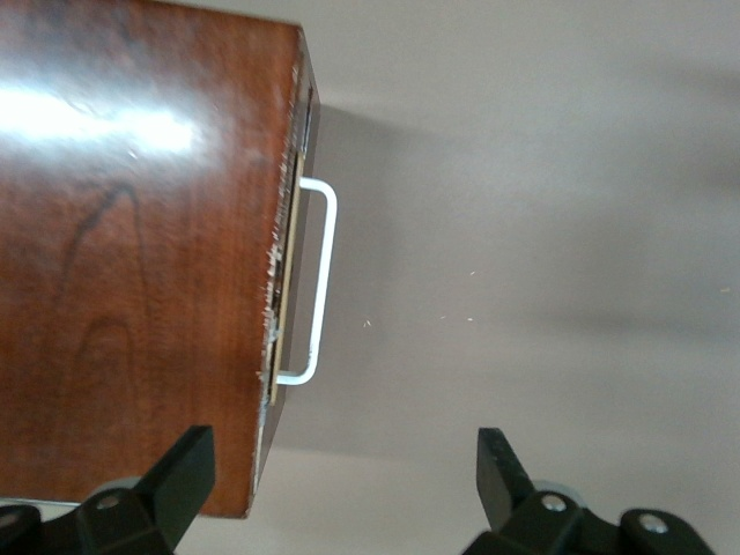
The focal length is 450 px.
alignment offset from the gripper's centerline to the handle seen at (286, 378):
Left by 6.2 cm, then down by 3.5 cm
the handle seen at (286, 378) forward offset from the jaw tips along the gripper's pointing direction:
20.2 cm
